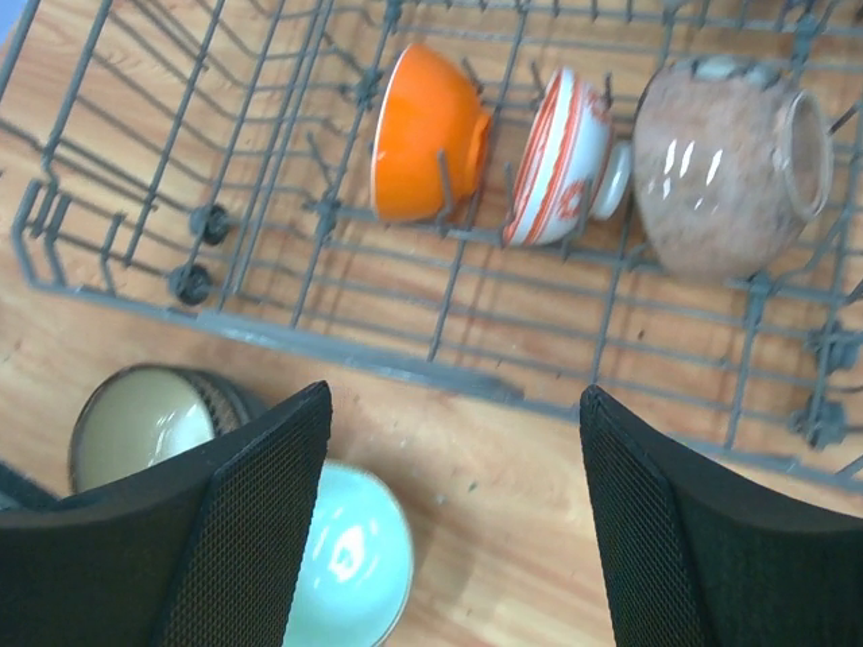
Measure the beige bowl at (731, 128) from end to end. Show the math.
Actual size ≈ 11.1 cm
Endpoints: (732, 58), (732, 276)
Size in pixels = 276 − 58 = 218 px
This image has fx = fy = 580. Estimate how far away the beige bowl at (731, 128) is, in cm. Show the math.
Distance from the camera = focal length × actual size ÷ size in pixels = 580 × 11.1 ÷ 218 = 29.5 cm
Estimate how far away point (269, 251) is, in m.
0.48
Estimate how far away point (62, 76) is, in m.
0.57
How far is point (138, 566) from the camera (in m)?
0.07
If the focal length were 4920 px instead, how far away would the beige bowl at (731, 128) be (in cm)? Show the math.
Distance from the camera = focal length × actual size ÷ size in pixels = 4920 × 11.1 ÷ 218 = 250.5 cm
